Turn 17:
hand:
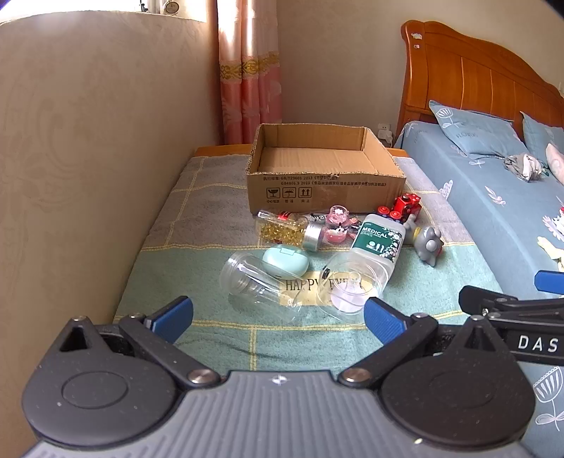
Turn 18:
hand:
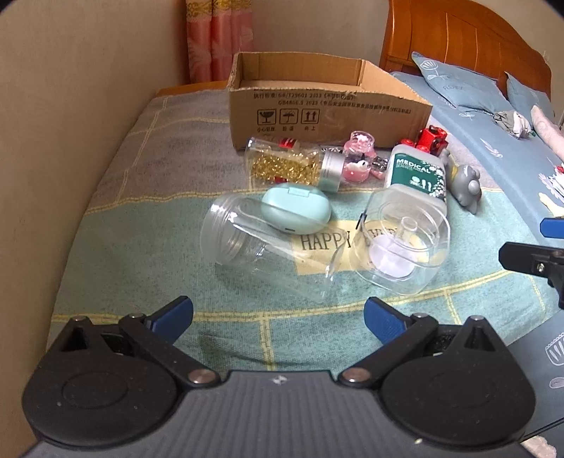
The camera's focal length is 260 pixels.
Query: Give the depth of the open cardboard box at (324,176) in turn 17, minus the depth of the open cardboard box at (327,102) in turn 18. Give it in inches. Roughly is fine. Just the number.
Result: 5
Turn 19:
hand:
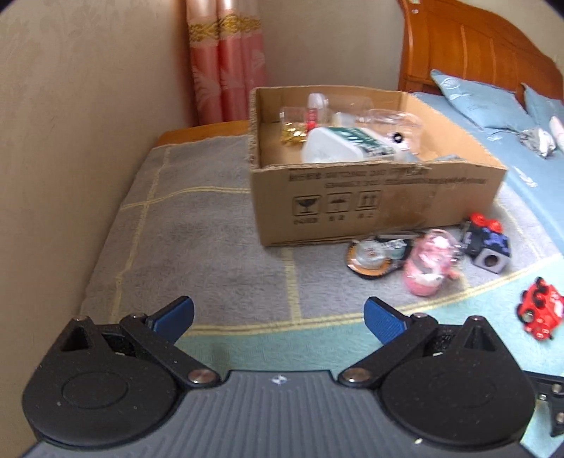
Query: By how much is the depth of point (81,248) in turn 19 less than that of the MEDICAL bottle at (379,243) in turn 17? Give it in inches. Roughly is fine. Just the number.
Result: 5
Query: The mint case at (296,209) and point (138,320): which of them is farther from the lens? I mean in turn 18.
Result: mint case at (296,209)
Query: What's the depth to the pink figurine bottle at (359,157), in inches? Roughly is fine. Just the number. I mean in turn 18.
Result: 10
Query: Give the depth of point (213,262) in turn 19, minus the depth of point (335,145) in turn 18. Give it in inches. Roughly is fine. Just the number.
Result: -4
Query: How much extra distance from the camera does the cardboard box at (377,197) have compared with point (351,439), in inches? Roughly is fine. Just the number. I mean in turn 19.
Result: 6
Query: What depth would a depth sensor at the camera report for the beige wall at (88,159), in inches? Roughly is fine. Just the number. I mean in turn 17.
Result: 9
